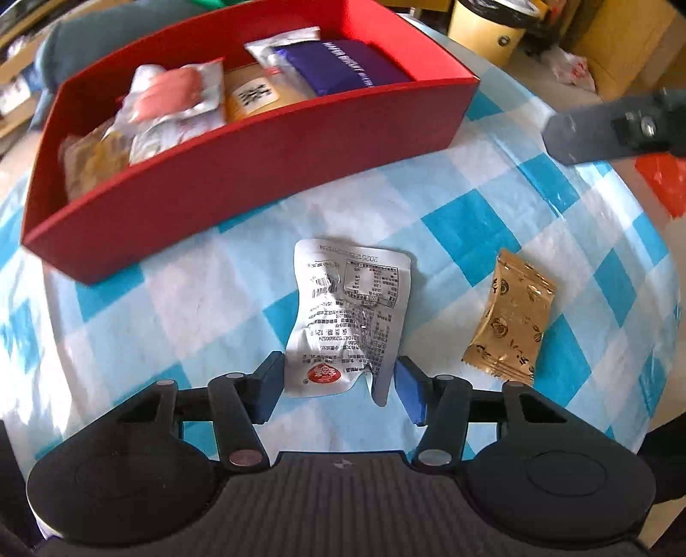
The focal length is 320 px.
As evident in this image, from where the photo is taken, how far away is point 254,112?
15.9 cm

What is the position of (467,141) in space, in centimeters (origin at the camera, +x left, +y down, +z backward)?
(-10.2, -12.0, -22.8)

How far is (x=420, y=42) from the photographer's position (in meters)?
0.18

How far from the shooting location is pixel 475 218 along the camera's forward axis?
0.666 ft

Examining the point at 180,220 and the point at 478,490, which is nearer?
the point at 478,490

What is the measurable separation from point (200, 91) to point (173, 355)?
0.16 meters

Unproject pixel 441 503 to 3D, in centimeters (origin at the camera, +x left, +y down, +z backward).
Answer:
(-1.8, 3.9, -4.6)

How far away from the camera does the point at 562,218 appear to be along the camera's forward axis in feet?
0.71

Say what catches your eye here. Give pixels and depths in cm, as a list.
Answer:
- red box (240, 172): 15.0 cm
- silver snack packet (350, 317): 16.3 cm
- purple wafer pack (343, 64): 19.2 cm
- gold wrapper (510, 317): 17.4 cm
- checked blue cloth (463, 223): 20.1 cm

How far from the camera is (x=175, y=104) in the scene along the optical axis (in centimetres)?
14.0

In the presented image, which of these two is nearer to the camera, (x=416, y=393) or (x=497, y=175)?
(x=416, y=393)

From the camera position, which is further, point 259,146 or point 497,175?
point 497,175

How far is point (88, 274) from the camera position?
0.489 feet

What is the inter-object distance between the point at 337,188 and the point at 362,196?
0.02 metres

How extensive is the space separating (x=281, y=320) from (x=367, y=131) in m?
0.12

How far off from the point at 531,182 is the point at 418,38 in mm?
146

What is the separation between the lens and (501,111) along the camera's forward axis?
250 mm

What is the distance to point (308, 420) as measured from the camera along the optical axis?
155 mm
